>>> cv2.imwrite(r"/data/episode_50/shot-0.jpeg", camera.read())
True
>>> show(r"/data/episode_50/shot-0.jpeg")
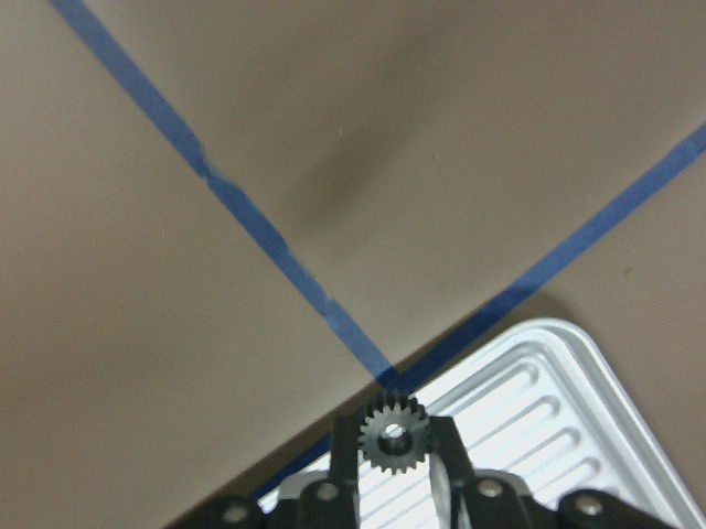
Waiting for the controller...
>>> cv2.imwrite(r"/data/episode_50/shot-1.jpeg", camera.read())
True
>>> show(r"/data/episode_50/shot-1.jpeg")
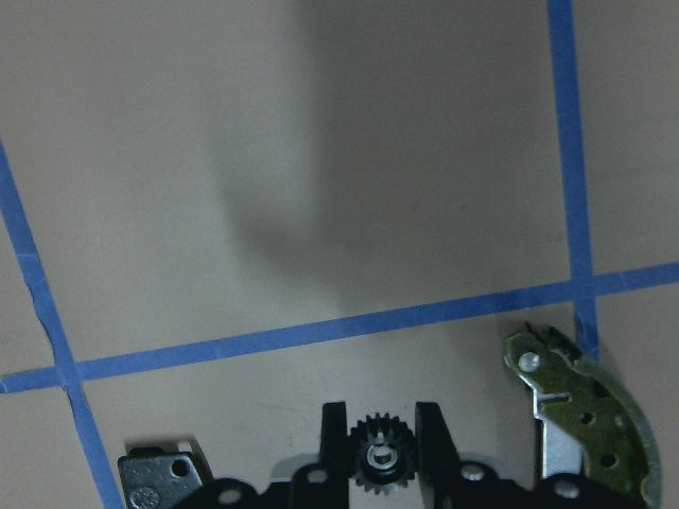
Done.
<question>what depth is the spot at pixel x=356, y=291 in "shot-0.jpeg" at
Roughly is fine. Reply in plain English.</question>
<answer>The distance from the camera to the spot at pixel x=356, y=291 in "shot-0.jpeg" is 226mm.</answer>
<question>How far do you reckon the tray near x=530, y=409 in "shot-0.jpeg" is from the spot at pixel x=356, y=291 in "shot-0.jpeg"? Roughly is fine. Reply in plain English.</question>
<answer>From the tray near x=530, y=409 in "shot-0.jpeg" to the spot at pixel x=356, y=291 in "shot-0.jpeg" it is 100mm.</answer>
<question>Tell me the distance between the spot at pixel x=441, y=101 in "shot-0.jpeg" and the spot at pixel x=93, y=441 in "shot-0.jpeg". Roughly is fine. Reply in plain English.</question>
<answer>The distance from the spot at pixel x=441, y=101 in "shot-0.jpeg" to the spot at pixel x=93, y=441 in "shot-0.jpeg" is 216mm.</answer>
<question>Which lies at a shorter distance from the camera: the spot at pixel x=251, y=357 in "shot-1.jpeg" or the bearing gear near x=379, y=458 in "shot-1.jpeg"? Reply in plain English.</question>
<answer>Between the spot at pixel x=251, y=357 in "shot-1.jpeg" and the bearing gear near x=379, y=458 in "shot-1.jpeg", the lens is nearest to the bearing gear near x=379, y=458 in "shot-1.jpeg".</answer>
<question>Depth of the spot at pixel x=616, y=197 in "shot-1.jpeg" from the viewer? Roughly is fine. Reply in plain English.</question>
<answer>The depth of the spot at pixel x=616, y=197 in "shot-1.jpeg" is 214mm.</answer>
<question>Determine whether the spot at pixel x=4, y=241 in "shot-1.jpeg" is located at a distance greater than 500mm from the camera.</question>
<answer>No.</answer>
